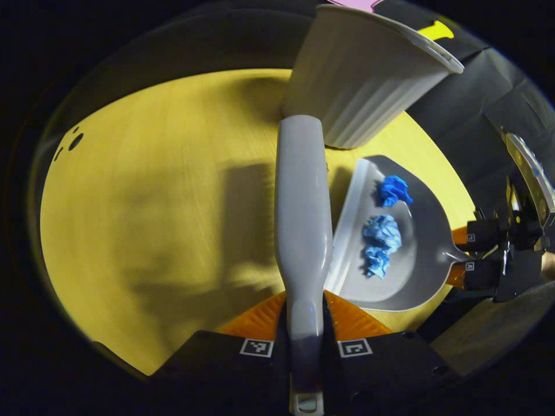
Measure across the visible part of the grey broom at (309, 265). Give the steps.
True size ≈ 2.6 cm
Opposite edges: (279, 267), (329, 264)
Size in pixels = √((329 − 279)² + (267 − 264)²) = 50 px
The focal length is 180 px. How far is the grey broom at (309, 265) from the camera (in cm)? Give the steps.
Depth = focal length × true size / size in pixels = 180 × 2.6 / 50 = 9.4 cm
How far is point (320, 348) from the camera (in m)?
0.071
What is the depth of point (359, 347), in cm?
5.7
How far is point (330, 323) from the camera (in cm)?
8.1
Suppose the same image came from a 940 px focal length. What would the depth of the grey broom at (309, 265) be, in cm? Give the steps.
Depth = focal length × true size / size in pixels = 940 × 2.6 / 50 = 48.9 cm
